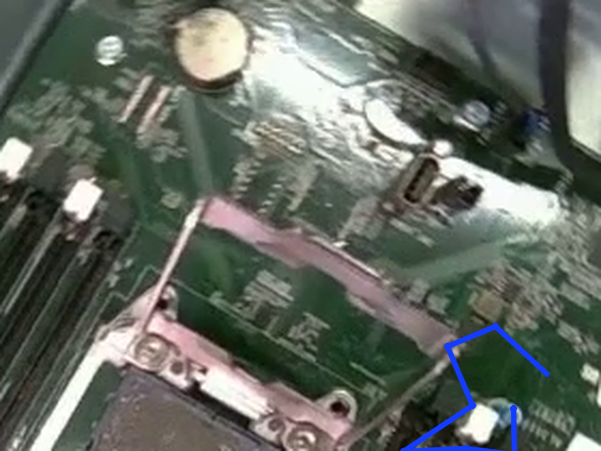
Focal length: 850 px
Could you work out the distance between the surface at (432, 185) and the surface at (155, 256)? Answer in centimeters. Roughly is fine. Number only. 8
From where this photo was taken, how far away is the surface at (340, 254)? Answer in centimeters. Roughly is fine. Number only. 23
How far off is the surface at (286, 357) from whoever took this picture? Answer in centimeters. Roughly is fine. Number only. 23
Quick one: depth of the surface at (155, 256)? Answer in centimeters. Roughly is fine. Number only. 23
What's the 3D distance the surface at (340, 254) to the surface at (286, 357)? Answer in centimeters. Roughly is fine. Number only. 3
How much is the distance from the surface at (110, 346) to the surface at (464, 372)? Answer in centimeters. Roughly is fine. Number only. 10
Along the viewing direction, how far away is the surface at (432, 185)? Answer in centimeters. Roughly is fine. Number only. 24
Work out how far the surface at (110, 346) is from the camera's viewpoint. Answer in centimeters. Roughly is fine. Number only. 22
